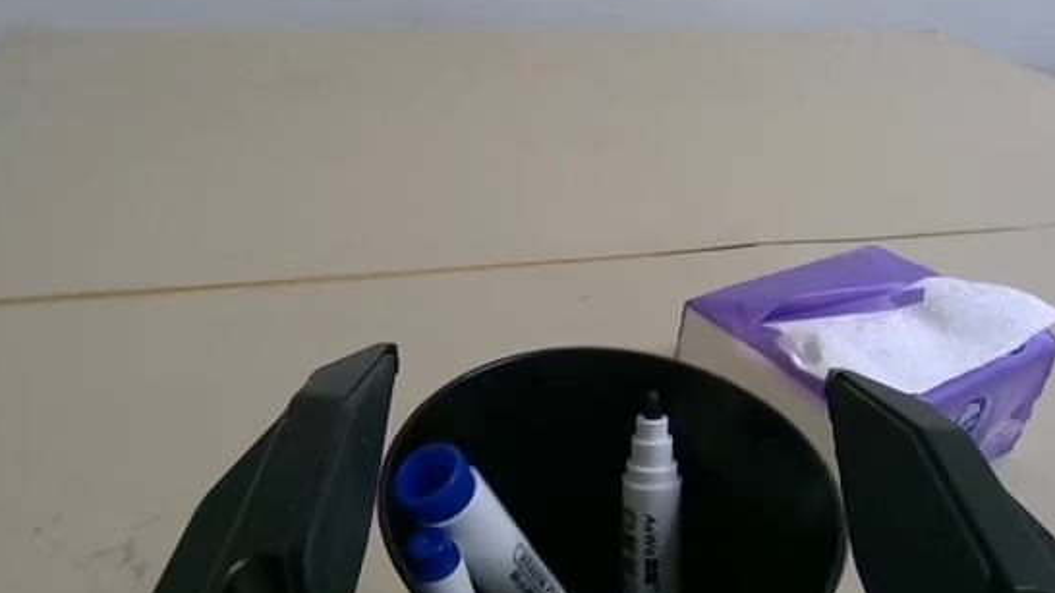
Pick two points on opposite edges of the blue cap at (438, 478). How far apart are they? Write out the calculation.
True span: about 1.1 cm
Edges: (407, 511), (461, 456)
Span in the image = sqrt((461 - 407)^2 + (511 - 456)^2) = 77 px
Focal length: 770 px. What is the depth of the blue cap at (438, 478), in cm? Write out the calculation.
Depth = focal length * true span / span in the image = 770 * 1.1 / 77 = 11.0 cm
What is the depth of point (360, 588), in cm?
25.3
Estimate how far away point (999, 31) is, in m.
1.15
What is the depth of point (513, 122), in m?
0.61
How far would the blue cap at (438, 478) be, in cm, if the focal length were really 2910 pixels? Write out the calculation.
Depth = focal length * true span / span in the image = 2910 * 1.1 / 77 = 41.6 cm
